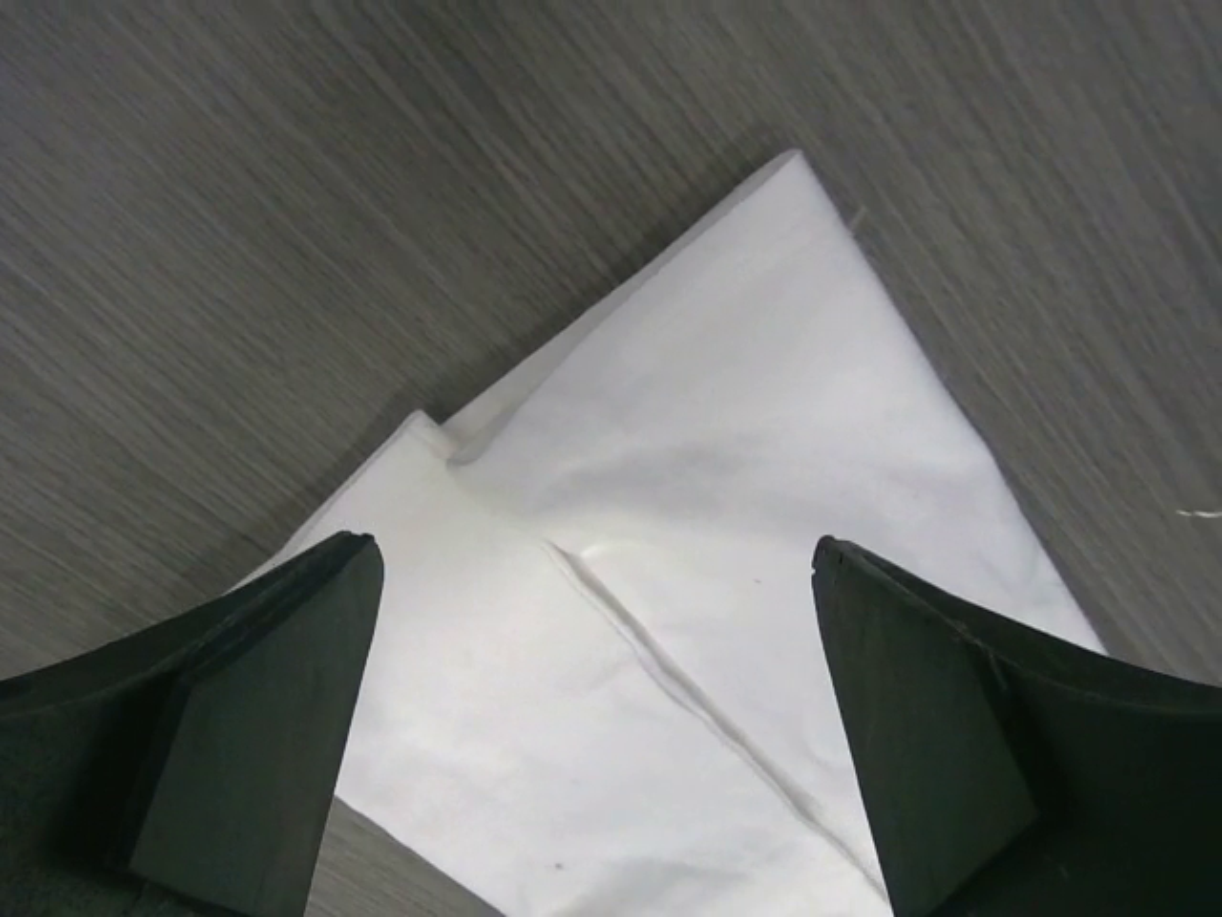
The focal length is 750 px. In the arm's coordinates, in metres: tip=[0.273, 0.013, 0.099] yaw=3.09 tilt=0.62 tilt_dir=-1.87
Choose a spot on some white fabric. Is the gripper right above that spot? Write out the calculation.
White fabric: pixel (596, 726)
Going straight down, the gripper lands at: (548, 445)
Error right in the picture ≈ 0.015 m
Error up in the picture ≈ -0.104 m
Picture right, in the arm's axes = (cos(yaw), sin(yaw)) = (cos(3.09), sin(3.09)) = (-0.999, 0.052)
Picture up, in the arm's axes = (-sin(yaw), cos(yaw)) = (-0.052, -0.999)
Move = error right * picture right + error up * picture up = 0.015 * (-0.999, 0.052) + (-0.104) * (-0.052, -0.999) = (-0.010, 0.105) m
New position = tip + move = (0.273, 0.013) + (-0.010, 0.105) = (0.263, 0.118) m
Length of the move = sqrt((-0.010)^2 + 0.105^2) = 0.105 m
Lined up (within 0.02 m)? 0.105 >= 0.02, so no
